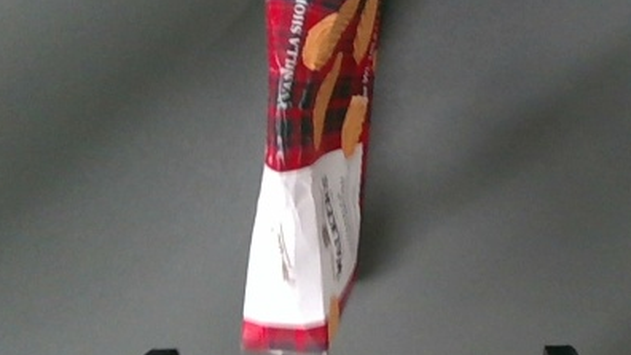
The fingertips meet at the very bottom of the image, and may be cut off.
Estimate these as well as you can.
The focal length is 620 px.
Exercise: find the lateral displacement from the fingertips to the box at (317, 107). 2.7 centimeters to the left
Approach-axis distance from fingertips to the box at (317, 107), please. 13.7 centimeters
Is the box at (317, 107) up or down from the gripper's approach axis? up
